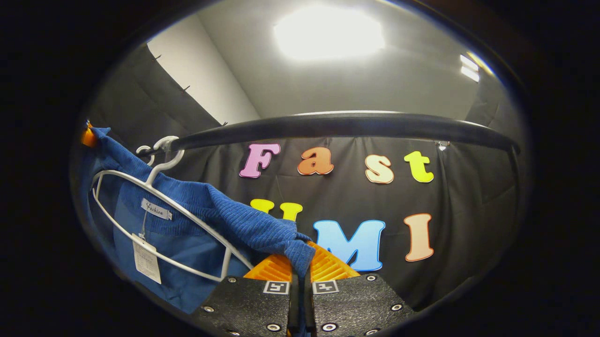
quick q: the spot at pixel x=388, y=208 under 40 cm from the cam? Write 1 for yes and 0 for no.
0
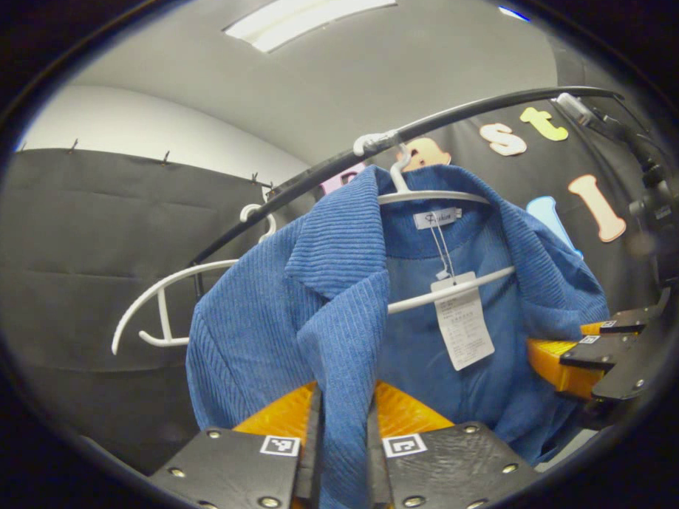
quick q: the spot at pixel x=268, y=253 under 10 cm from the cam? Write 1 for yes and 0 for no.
0
